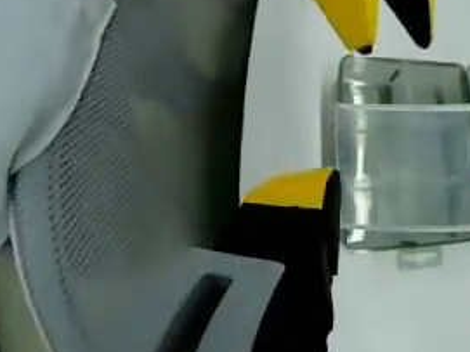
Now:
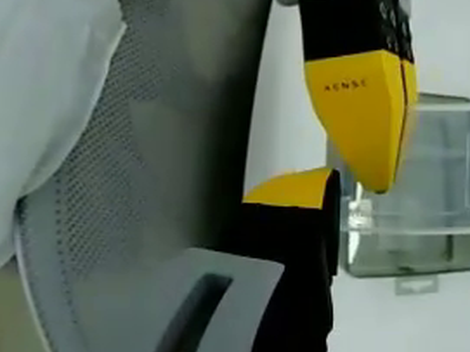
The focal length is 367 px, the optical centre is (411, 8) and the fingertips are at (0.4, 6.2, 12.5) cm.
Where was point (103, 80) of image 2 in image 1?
[94, 56]
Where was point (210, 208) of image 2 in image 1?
[209, 205]
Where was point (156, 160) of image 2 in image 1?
[153, 158]
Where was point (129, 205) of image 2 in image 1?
[125, 202]
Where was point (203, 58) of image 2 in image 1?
[198, 54]
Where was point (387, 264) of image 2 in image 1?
[387, 236]
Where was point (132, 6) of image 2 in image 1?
out of view
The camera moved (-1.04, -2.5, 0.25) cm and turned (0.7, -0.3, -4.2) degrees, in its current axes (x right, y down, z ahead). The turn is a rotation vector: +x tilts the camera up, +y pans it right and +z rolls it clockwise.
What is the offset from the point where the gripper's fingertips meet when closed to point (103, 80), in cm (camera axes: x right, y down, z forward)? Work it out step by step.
Same point in image 1: (94, 56)
Lens distortion: too large to triangulate
Depth ≈ 15.5 cm
Right of the camera ≈ -18.0 cm
Down from the camera ≈ 4.2 cm
Offset = (right, down, depth) - fingertips = (-18.0, 4.2, 15.5) - (0.4, 6.2, 12.5) = (-18.4, -2.0, 3.0) cm
If I closed now, would that point be between the fingertips? no
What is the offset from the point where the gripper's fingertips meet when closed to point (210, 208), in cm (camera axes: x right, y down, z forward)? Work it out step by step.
Same point in image 1: (209, 205)
Lens distortion: too large to triangulate
Depth ≈ 23.4 cm
Right of the camera ≈ -16.4 cm
Down from the camera ≈ 16.3 cm
Offset = (right, down, depth) - fingertips = (-16.4, 16.3, 23.4) - (0.4, 6.2, 12.5) = (-16.8, 10.1, 10.9) cm
If I closed now, would that point be between the fingertips? no
